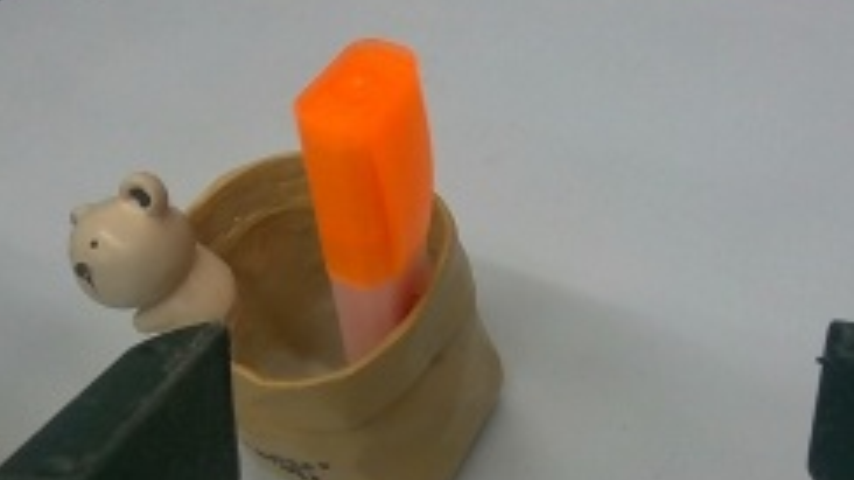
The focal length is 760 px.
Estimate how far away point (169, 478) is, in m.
0.079
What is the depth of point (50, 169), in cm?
35.4
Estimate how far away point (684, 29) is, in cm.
31.6
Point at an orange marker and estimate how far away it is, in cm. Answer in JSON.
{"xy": [358, 106], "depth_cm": 12.1}
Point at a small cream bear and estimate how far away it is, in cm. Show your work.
Location: (148, 271)
Endpoints: (99, 304), (190, 232)
Span in the image = sqrt((190 - 99)^2 + (304 - 232)^2) = 116 px
Real span ≈ 2.4 cm
Depth = focal length * real span / span in the image = 760 * 2.4 / 116 = 15.7 cm
